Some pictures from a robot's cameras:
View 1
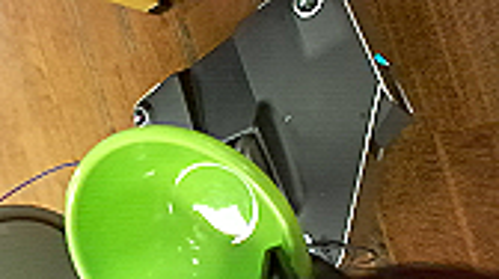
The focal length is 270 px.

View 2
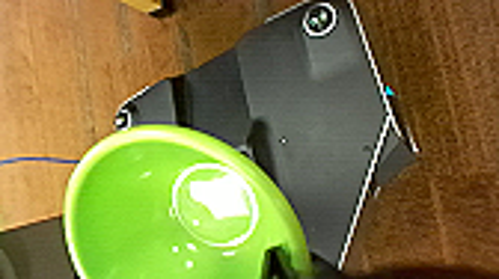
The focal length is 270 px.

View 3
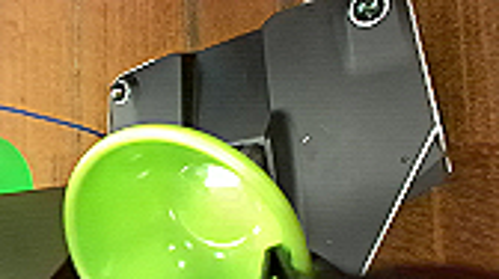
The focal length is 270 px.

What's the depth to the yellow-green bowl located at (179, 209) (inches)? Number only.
6.1
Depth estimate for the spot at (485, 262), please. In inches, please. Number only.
21.8
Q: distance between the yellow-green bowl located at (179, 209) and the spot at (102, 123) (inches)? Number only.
42.9
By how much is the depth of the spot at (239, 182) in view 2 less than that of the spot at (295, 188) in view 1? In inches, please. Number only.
14.5
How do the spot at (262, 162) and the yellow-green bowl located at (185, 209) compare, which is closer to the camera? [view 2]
yellow-green bowl located at (185, 209)
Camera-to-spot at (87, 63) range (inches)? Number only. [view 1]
53.4
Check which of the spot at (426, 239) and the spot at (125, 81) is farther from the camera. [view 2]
spot at (125, 81)
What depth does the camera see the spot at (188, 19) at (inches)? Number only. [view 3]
35.3
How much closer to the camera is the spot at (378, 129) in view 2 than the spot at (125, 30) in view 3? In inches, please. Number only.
24.8
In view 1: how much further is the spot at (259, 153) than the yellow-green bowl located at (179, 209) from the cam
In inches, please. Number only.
15.1
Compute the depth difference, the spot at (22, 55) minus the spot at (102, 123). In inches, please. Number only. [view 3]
11.4
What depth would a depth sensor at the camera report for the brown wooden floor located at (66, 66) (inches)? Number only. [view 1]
57.6
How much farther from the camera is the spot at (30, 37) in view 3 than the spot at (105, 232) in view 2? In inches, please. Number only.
47.1
